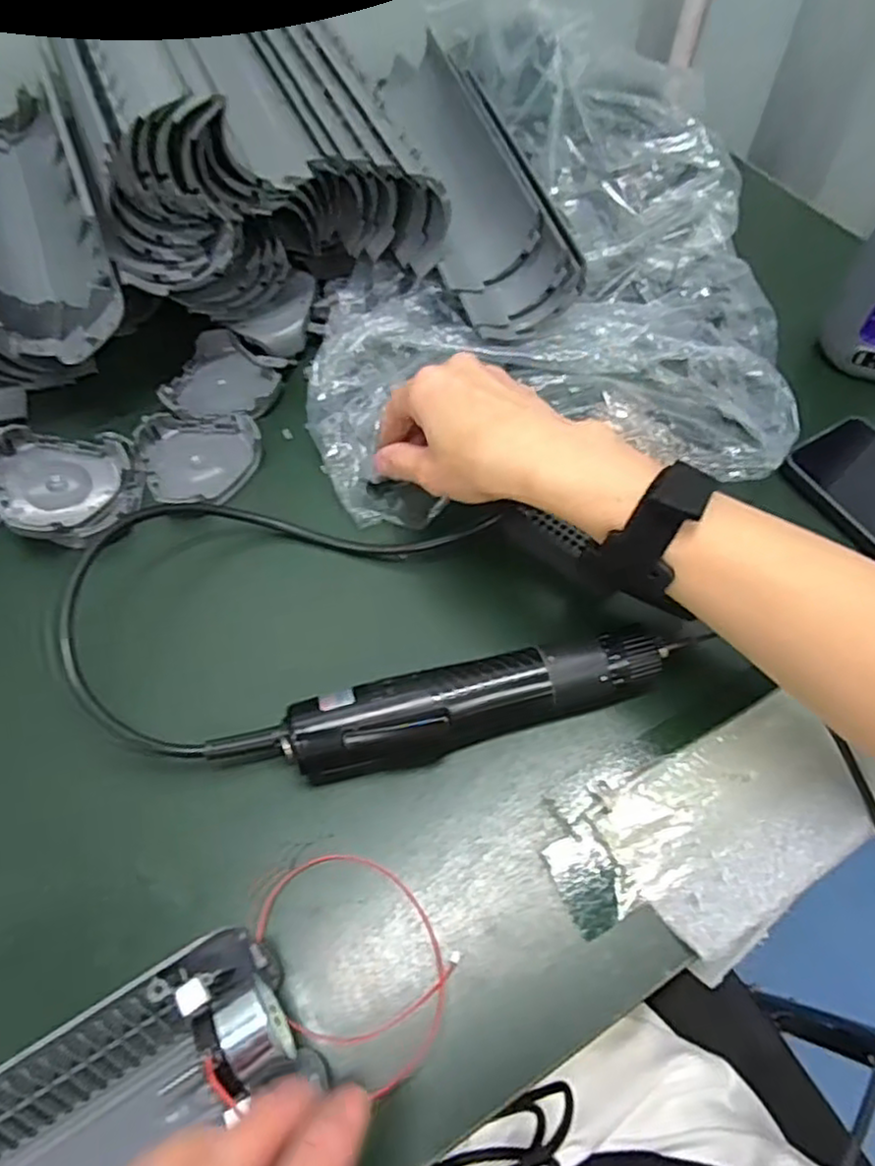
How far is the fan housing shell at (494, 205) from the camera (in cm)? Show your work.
Edge pixels: (393, 70), (545, 323)
True size across the view ≈ 21.7 cm
Size in the image = √((545 - 393)² + (323 - 70)²) = 295 px
Focal length ≈ 700 px
Distance = focal length × true size / size in the image = 700 × 21.7 / 295 = 51.5 cm
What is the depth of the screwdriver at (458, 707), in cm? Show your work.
Edge pixels: (207, 752), (709, 639)
True size across the view ≈ 26.7 cm
Size in the image = √((709 - 207)² + (752 - 639)²) = 515 px
Distance = focal length × true size / size in the image = 700 × 26.7 / 515 = 36.3 cm
